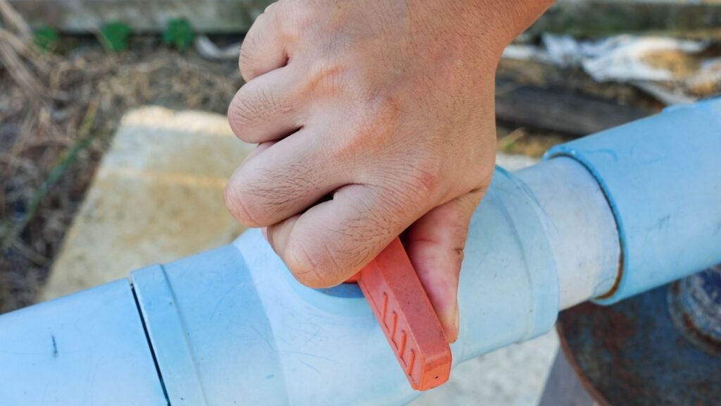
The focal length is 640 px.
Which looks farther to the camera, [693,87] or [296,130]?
[693,87]

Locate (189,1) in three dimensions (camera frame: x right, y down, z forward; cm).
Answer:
(-77, -90, 287)

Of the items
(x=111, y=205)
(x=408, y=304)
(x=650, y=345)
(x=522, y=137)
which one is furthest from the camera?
(x=522, y=137)

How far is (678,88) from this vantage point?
106 inches

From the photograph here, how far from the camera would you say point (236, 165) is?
7.40 feet

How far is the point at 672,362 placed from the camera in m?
1.04

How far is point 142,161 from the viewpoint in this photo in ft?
7.45

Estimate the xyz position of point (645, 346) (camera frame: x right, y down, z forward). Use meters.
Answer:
(0.48, 0.24, 1.07)

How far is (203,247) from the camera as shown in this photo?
2057mm

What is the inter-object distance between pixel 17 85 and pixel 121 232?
1143 millimetres

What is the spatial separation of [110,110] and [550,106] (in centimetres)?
182

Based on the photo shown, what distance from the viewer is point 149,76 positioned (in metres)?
2.77

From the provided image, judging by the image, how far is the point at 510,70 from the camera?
279cm

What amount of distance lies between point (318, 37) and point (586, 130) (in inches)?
81.9

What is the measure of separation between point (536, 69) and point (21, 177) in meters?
2.18

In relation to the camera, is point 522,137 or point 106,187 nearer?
point 106,187

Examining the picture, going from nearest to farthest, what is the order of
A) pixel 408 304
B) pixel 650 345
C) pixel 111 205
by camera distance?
pixel 408 304 → pixel 650 345 → pixel 111 205

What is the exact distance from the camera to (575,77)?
9.21ft

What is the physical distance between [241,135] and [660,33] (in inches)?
107

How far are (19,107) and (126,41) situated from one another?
554 mm

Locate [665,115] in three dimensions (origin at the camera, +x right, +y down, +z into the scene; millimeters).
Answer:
(439, -125, 917)

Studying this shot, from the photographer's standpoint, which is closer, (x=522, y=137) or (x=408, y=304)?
(x=408, y=304)

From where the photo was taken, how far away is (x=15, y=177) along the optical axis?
2465mm
